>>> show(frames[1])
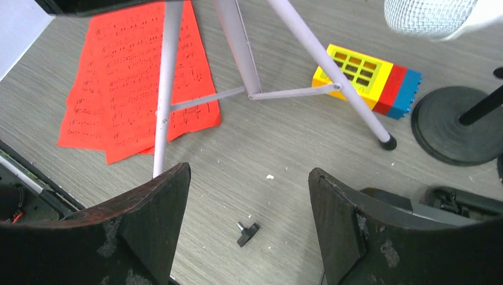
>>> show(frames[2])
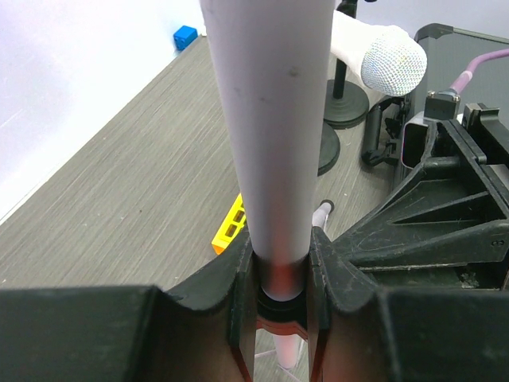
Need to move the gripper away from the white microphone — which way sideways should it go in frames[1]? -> left
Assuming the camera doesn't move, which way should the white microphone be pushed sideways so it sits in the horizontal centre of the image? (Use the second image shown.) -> left
